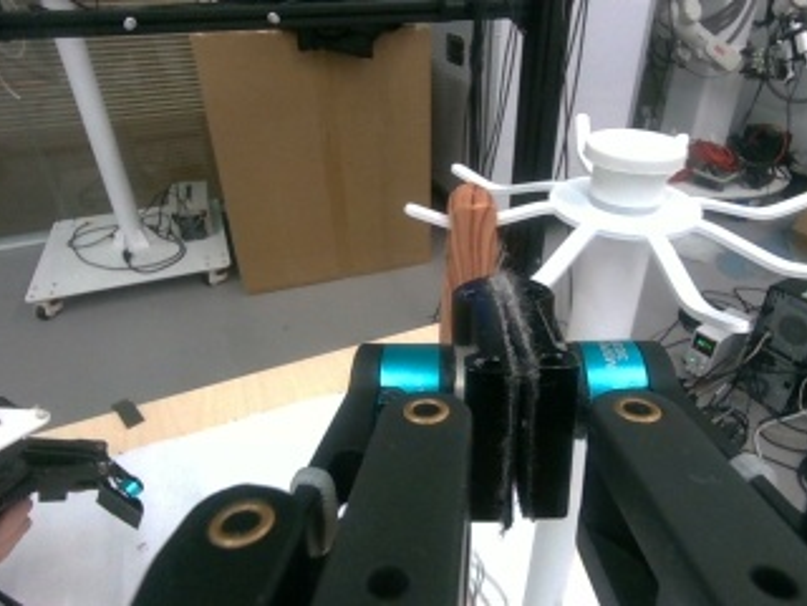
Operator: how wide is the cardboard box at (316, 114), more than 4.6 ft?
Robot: Nope.
